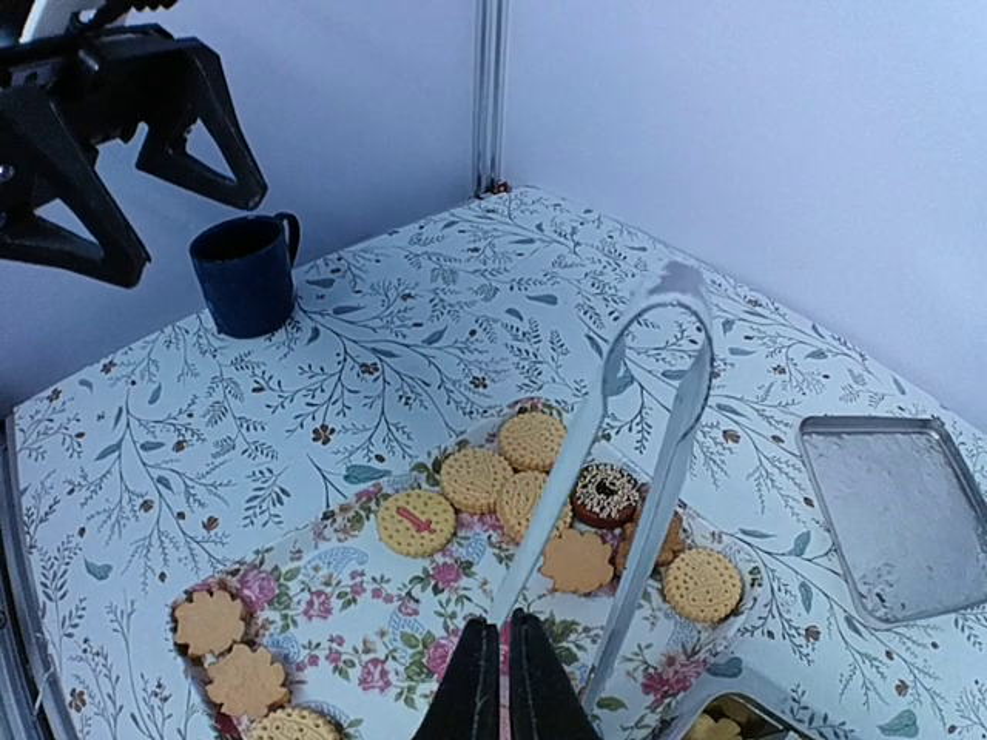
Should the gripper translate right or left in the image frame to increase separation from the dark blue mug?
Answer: right
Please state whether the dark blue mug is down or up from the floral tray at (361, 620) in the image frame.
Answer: up
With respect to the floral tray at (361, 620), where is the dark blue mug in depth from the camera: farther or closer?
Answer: farther
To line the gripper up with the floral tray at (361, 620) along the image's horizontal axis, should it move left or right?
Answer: left
